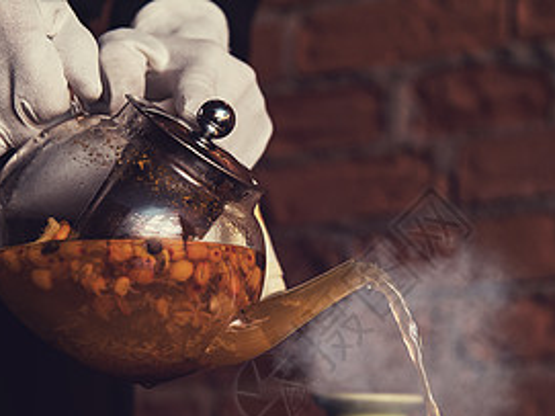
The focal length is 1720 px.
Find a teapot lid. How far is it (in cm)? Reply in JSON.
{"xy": [203, 136], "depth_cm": 91.6}
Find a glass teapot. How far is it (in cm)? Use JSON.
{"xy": [140, 246], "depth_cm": 90.4}
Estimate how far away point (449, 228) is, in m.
1.505
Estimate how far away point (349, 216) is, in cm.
156.3
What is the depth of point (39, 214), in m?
0.928
